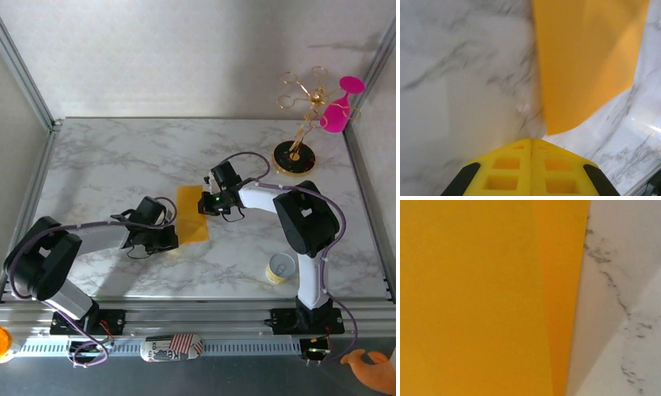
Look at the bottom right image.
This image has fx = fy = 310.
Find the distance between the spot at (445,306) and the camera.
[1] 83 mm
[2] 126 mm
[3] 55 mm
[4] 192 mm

1

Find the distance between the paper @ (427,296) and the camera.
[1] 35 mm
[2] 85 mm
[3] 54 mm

2

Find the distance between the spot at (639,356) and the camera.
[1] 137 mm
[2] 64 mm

2

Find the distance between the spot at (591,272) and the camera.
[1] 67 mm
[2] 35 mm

1

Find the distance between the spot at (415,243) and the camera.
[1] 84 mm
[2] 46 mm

1

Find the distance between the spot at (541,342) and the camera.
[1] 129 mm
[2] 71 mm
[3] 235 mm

2

